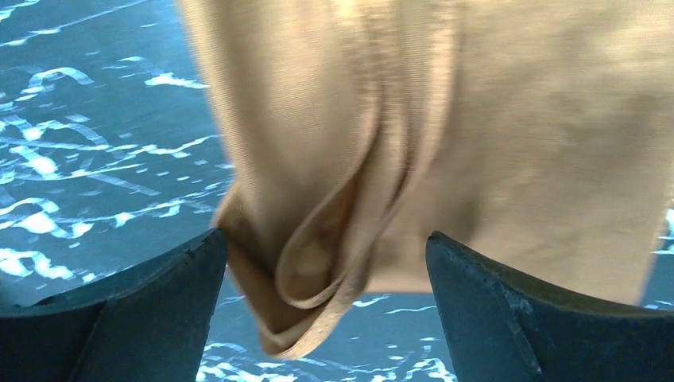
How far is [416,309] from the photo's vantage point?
18.9 cm

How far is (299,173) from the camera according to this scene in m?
0.149

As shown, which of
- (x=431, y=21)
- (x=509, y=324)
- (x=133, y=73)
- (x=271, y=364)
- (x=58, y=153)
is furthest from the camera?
(x=271, y=364)

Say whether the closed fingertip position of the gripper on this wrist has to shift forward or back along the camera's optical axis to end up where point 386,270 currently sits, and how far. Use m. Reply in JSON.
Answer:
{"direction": "forward", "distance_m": 0.024}

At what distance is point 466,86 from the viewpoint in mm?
123

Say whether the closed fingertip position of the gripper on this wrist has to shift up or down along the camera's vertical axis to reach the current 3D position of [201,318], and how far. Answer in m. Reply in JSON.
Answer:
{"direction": "down", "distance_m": 0.026}

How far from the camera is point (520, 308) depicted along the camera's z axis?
7.5cm

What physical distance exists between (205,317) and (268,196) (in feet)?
0.181

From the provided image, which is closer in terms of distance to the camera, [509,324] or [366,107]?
[509,324]

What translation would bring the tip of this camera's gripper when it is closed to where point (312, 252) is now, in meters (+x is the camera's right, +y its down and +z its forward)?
(-0.006, 0.010, 0.013)

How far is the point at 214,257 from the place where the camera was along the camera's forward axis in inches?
5.14

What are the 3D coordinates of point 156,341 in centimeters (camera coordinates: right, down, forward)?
(-4.5, 3.8, 8.9)

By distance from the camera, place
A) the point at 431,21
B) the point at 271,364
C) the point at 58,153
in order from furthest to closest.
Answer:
the point at 271,364 → the point at 58,153 → the point at 431,21

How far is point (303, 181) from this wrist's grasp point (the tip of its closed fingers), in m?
0.025

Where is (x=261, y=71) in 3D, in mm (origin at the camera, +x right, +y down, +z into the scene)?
(-26, -46, 128)

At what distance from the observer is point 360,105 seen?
0.423ft

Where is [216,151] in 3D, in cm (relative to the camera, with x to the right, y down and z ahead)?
(-5.2, -1.9, 15.6)

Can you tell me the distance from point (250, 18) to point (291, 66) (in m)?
0.021

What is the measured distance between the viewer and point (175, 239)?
0.628ft

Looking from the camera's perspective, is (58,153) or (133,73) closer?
(133,73)

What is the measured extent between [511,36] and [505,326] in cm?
9.1

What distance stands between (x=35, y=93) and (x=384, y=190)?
0.164 metres

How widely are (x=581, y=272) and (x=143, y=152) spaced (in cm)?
20.9

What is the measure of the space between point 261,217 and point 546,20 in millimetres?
130

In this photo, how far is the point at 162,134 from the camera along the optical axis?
156 millimetres

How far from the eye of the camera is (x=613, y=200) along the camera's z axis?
13.4cm

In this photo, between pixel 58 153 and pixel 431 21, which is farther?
pixel 58 153
